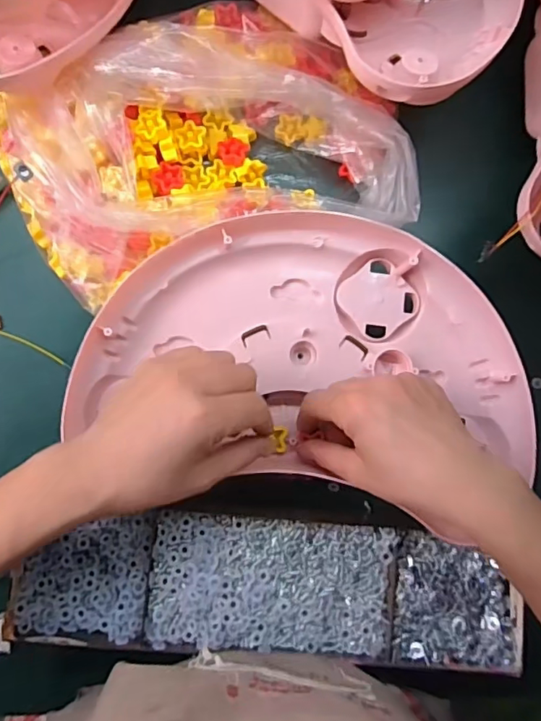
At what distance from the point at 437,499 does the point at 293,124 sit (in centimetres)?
33.1

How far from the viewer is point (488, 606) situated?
0.43 m

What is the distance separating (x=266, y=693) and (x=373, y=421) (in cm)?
16.4

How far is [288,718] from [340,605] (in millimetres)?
153

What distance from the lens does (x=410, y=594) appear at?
40.4cm

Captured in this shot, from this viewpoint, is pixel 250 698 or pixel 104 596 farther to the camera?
pixel 104 596

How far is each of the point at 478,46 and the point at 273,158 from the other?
181 mm

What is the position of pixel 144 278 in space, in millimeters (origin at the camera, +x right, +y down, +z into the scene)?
(-95, -62, 381)

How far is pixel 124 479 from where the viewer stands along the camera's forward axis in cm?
29.0

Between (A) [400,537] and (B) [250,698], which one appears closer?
(B) [250,698]

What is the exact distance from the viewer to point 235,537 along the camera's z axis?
398 millimetres

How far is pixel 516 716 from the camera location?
0.88m

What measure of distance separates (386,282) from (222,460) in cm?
20.0

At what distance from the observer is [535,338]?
1.826 feet

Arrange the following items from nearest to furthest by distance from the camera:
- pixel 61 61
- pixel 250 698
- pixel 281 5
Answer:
pixel 250 698 → pixel 61 61 → pixel 281 5

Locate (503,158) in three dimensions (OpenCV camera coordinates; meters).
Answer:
(0.228, -0.199, 0.515)

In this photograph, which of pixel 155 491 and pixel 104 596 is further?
pixel 104 596

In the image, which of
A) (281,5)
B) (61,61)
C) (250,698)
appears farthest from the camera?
(281,5)

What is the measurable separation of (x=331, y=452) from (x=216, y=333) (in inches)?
5.05

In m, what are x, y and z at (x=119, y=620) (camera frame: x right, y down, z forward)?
(-0.112, 0.192, 0.384)

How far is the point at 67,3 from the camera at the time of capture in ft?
1.31

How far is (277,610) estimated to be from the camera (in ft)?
1.31

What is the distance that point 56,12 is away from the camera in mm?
395
